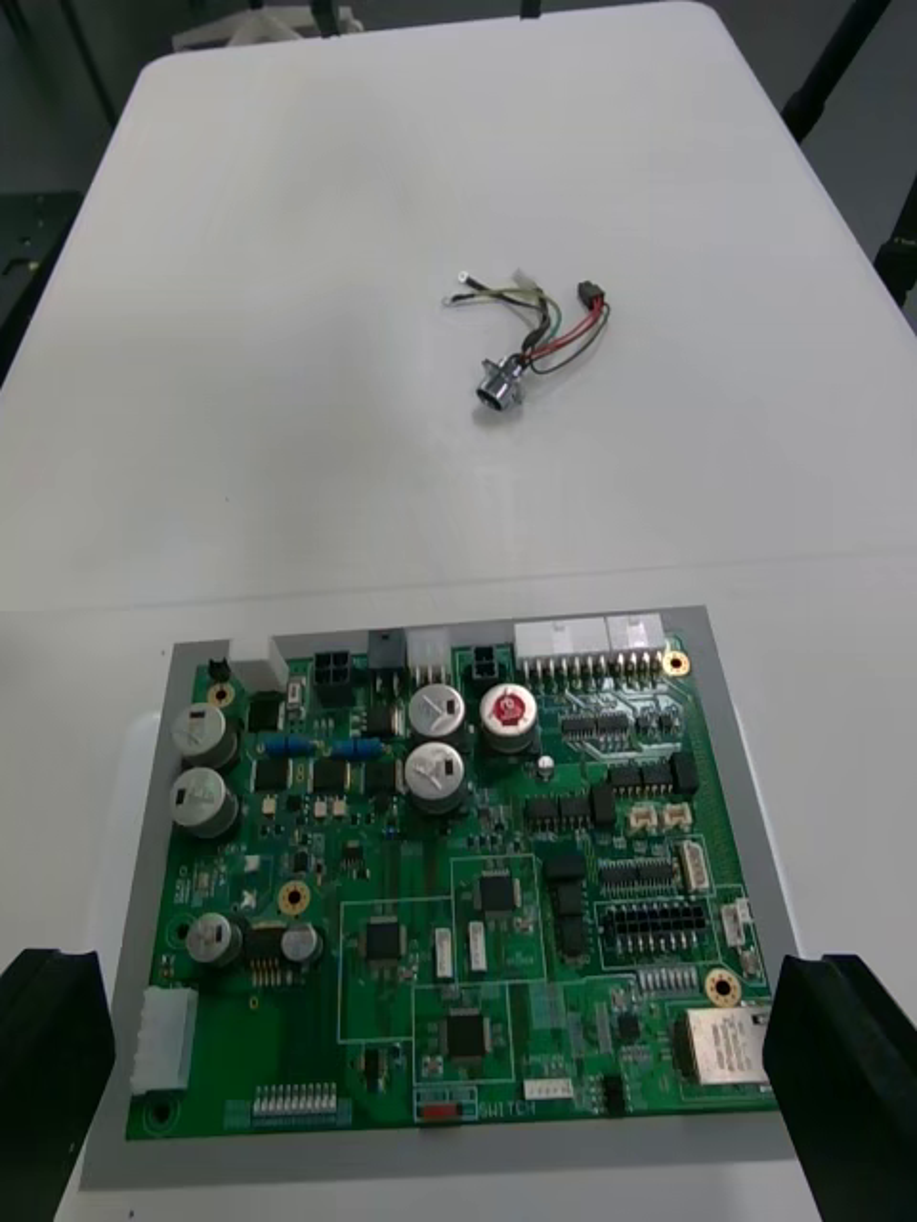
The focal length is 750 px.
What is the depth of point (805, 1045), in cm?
9.3
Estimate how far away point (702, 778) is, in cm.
23.7
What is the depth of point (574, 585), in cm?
45.1
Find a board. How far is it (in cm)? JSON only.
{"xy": [587, 913], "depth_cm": 21.8}
